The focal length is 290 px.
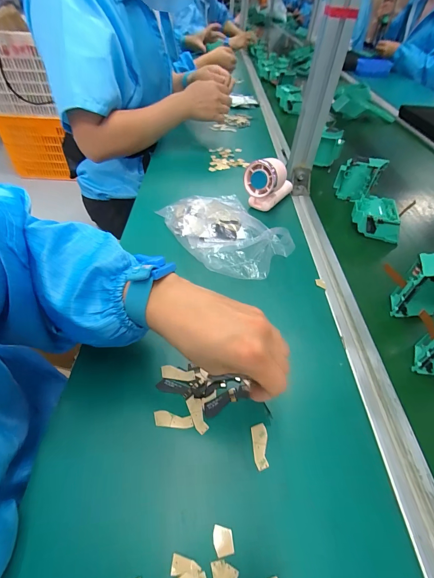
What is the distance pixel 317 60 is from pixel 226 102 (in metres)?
0.239

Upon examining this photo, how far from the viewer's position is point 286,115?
980mm

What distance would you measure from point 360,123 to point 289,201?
645 mm

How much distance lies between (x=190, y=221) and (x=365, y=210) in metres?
0.304

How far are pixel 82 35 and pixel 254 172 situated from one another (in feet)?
1.265

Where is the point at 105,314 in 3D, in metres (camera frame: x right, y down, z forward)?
(-0.091, 0.021, 0.231)

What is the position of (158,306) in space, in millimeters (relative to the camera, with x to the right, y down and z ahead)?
(-45, 13, 221)

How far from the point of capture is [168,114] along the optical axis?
25.40 inches

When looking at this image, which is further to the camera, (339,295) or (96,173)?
(96,173)

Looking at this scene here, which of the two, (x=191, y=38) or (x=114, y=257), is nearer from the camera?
(x=114, y=257)

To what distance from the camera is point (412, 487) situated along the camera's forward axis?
0.805 feet

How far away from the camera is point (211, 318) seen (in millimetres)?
214

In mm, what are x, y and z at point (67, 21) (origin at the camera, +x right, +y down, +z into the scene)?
(-265, -472, 515)

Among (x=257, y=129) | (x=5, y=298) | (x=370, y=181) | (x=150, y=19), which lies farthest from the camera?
(x=257, y=129)

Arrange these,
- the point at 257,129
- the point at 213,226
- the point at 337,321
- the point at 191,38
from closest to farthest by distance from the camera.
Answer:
the point at 337,321 < the point at 213,226 < the point at 257,129 < the point at 191,38

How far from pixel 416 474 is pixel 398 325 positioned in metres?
0.179

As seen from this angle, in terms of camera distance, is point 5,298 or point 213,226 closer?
point 5,298

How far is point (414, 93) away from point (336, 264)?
5.467ft

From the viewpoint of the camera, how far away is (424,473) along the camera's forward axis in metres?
0.253

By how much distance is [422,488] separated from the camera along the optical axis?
0.804 feet

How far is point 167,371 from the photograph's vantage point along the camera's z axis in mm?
304

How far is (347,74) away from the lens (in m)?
1.429

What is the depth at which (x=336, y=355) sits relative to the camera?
32.9cm
